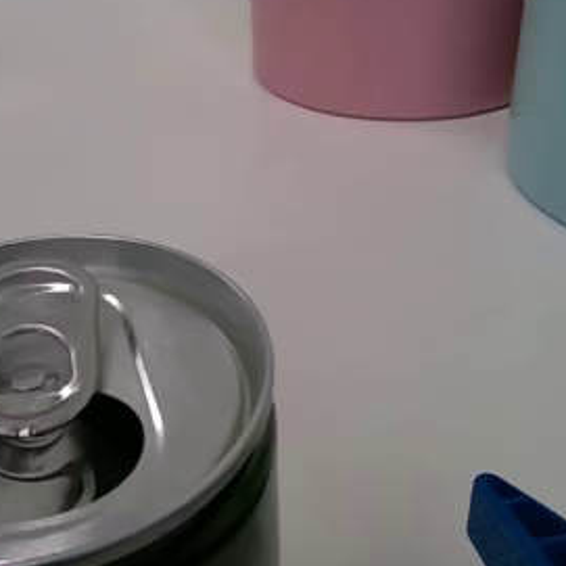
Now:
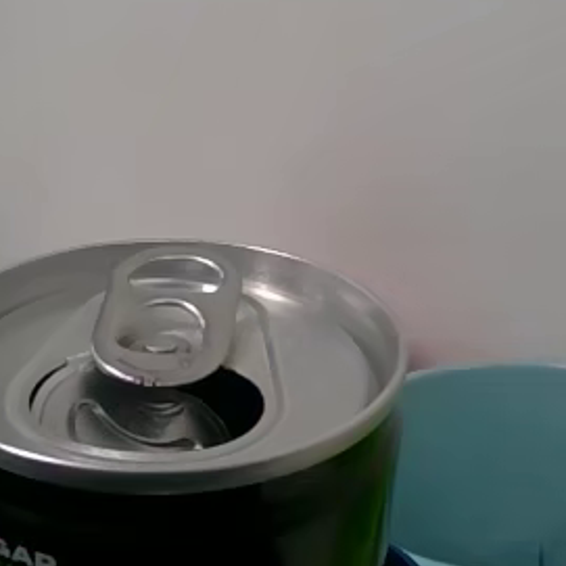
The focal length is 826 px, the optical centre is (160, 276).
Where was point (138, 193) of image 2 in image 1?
out of view
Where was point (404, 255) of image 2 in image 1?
out of view
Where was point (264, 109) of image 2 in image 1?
out of view
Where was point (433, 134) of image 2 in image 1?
out of view
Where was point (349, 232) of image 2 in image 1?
out of view
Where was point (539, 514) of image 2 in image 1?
out of view
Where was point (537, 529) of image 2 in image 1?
out of view
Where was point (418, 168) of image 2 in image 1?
out of view
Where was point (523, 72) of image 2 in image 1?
out of view
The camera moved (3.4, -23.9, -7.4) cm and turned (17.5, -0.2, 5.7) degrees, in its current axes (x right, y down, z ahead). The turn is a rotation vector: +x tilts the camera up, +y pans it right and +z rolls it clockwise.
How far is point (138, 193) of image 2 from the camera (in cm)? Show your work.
Match in image 1: out of view, so can't triangulate
Estimated depth ≈ 69.2 cm
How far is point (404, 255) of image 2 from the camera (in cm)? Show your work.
Match in image 1: out of view, so can't triangulate
Estimated depth ≈ 46.8 cm
